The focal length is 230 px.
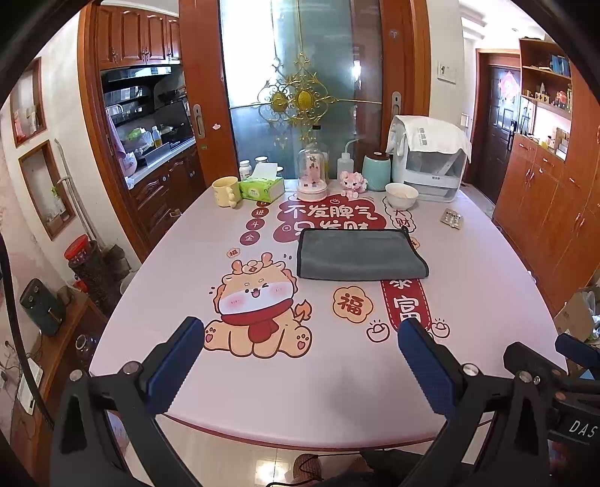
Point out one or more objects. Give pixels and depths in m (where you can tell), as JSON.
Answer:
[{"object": "pink printed table", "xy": [488, 270], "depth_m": 0.470}, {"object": "glass dome", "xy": [312, 172]}, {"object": "grey towel", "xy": [358, 255], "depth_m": 0.529}, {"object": "yellow mug", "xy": [225, 192], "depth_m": 0.723}, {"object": "green tissue box", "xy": [261, 187], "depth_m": 0.745}, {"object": "white bowl", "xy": [401, 195], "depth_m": 0.704}]

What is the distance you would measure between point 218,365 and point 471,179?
3779mm

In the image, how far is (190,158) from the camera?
188.0cm

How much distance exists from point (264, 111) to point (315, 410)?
963 mm

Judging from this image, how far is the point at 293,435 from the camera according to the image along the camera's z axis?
263 mm

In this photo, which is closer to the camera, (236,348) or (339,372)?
(339,372)

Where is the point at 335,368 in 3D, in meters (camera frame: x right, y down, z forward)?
(0.061, 0.190, 0.344)

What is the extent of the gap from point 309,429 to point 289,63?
3.427 ft

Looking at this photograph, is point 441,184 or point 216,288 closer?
point 216,288

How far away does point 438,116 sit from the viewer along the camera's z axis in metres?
0.669

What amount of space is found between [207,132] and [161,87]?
184.2 cm

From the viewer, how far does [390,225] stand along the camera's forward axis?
641 millimetres

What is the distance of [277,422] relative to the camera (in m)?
0.280

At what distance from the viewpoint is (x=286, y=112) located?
791mm

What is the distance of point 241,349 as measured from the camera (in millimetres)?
380

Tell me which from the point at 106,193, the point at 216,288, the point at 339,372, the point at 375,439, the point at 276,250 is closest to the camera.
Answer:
the point at 375,439

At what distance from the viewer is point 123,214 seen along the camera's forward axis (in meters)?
1.111

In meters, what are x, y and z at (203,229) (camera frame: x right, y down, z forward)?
(-0.298, -0.077, 0.681)
